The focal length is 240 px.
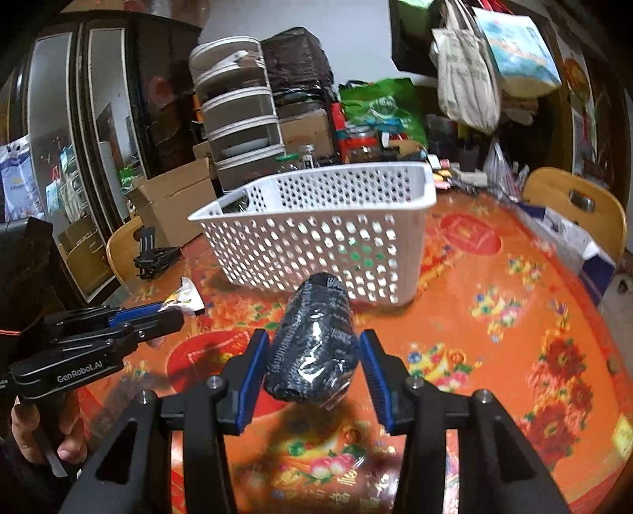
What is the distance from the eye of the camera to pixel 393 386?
7.4 cm

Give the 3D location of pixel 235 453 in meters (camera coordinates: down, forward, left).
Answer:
(0.152, 0.154, 0.065)

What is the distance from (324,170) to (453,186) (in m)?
0.405

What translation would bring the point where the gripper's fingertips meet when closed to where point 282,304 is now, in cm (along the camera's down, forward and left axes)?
(0.6, 18.3, 4.1)

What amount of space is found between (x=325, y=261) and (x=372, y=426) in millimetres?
164

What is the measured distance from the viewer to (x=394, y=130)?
3.097ft

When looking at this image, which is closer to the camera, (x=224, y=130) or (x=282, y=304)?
(x=282, y=304)

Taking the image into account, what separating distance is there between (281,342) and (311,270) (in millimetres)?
155

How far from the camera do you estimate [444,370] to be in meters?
0.183

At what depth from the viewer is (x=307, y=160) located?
681mm

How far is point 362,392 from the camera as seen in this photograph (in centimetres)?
18.8

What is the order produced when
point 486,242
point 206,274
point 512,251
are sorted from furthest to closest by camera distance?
1. point 206,274
2. point 486,242
3. point 512,251

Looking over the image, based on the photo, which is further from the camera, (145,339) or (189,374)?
(189,374)

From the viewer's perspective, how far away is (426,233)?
0.390m

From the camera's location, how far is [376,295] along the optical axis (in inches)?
9.91

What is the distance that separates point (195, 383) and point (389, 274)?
23.5 centimetres

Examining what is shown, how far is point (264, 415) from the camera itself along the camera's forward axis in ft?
0.606

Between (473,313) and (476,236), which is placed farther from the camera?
(476,236)

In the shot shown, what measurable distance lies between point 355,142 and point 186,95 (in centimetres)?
114.2

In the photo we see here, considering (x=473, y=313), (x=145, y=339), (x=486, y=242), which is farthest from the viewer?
(x=486, y=242)

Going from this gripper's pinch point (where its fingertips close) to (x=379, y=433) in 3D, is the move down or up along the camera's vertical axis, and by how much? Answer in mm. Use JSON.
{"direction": "down", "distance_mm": 89}

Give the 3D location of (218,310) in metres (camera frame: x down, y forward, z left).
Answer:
(0.056, 0.326, 0.134)

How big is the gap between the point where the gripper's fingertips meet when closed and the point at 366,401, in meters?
0.099

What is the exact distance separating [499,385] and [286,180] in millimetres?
446

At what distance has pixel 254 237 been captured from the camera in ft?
0.856

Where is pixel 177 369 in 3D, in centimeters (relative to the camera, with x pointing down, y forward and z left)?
(11.8, 24.2, 16.3)

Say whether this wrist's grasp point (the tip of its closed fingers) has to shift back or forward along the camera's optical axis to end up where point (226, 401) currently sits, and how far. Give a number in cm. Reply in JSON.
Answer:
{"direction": "back", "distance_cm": 6.1}
